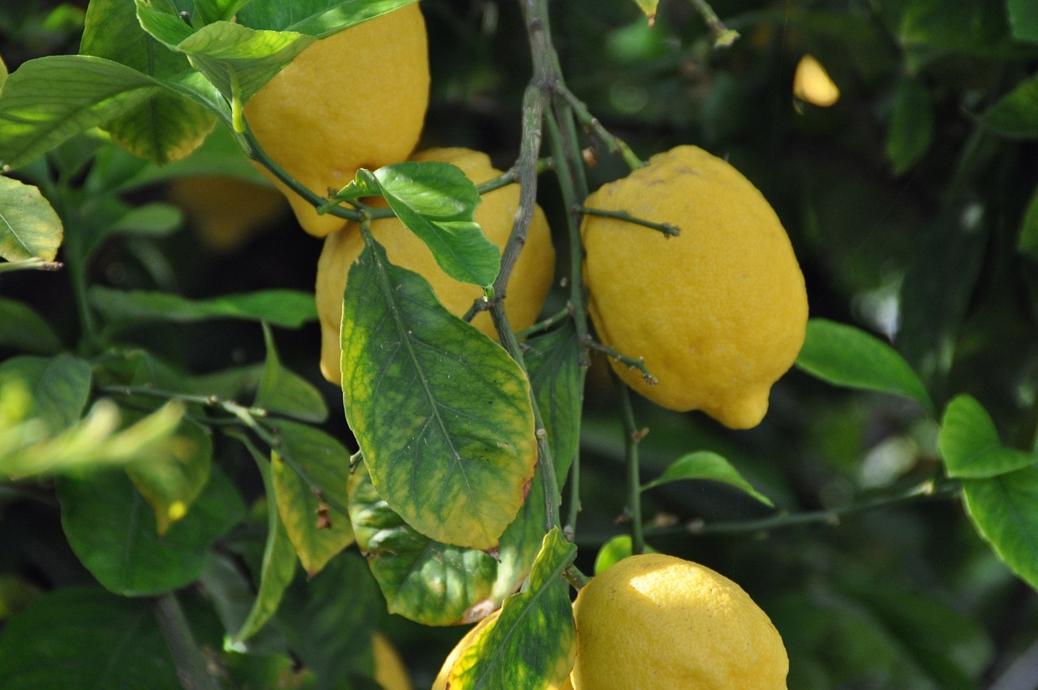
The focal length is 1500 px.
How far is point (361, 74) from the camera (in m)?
0.49
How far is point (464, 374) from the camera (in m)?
0.44
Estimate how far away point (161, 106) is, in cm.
50.1
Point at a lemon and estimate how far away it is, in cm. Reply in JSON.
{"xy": [696, 286], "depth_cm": 47.8}
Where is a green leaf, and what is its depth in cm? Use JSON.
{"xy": [432, 407], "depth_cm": 44.1}
